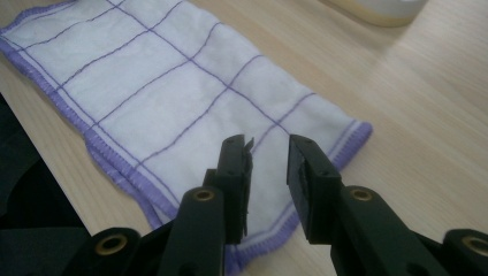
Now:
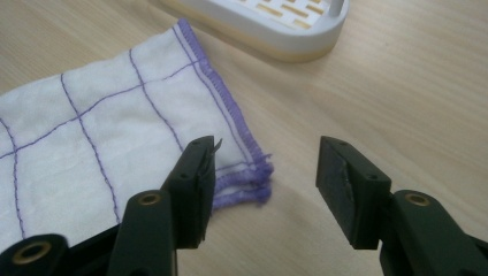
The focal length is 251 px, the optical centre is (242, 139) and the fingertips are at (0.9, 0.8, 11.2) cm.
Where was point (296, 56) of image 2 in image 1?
[385, 20]
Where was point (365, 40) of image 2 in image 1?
[440, 19]
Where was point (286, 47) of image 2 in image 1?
[377, 9]
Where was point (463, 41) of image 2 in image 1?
out of view
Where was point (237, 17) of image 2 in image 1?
out of view
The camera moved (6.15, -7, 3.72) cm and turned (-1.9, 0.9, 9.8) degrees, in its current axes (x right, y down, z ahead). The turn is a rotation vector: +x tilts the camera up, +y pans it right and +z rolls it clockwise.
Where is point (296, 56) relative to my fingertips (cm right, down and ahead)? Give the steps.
Match in image 1: (385, 20)
Lens distortion: small
Without the rotation = (385, 20) rotated by (1.9, -0.9, -9.8) degrees = (359, -12)
Parallax in y = -12 − 56 = -68 px
Pixels from centre = -12 − 139 = -151 px
Depth = (focal length × move down − pixels from centre × move ahead) ÷ parallax = (251 × (-7) − (-151) × 3.72) ÷ (-68) = (-1757 − (-561.72)) ÷ (-68) = -1195.28 ÷ (-68) = 17.6 cm
Right of the camera = (x − centre x) × depth ÷ focal length = (296 − 242) × 17.6 ÷ 251 = 3.8 cm
Down from the camera = (y − centre y) × depth ÷ focal length = (56 − 139) × 17.6 ÷ 251 = -5.8 cm
Offset = (right, down, depth) − fingertips = (3.8, -5.8, 17.6) − (0.9, 0.8, 11.2) = (2.9, -6.6, 6.4) cm
Between the fingers? no
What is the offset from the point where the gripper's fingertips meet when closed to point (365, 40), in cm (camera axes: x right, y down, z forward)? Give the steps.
Match in image 1: (440, 19)
Lens distortion: small
Without the rotation = (440, 19) rotated by (1.9, -0.9, -9.8) degrees = (413, -22)
Parallax in y = -22 − 40 = -62 px
Pixels from centre = -22 − 139 = -161 px
Depth = (focal length × move down − pixels from centre × move ahead) ÷ parallax = (251 × (-7) − (-161) × 3.72) ÷ (-62) = (-1757 − (-598.92)) ÷ (-62) = -1158.08 ÷ (-62) = 18.7 cm
Right of the camera = (x − centre x) × depth ÷ focal length = (365 − 242) × 18.7 ÷ 251 = 9.2 cm
Down from the camera = (y − centre y) × depth ÷ focal length = (40 − 139) × 18.7 ÷ 251 = -7.4 cm
Offset = (right, down, depth) − fingertips = (9.2, -7.4, 18.7) − (0.9, 0.8, 11.2) = (8.3, -8.2, 7.5) cm
Between the fingers? no
